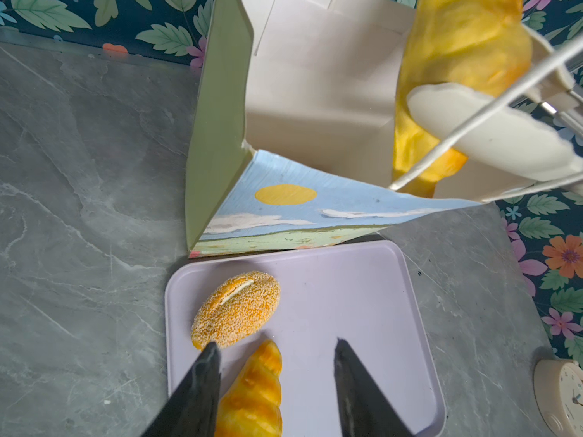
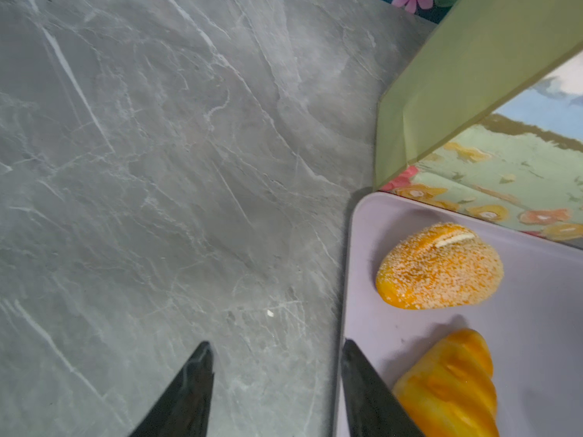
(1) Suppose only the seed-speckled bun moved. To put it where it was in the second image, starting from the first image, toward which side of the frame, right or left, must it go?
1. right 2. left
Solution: 1
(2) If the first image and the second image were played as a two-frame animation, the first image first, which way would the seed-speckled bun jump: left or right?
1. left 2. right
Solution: 2
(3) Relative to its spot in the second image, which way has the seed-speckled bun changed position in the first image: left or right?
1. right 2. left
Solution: 2
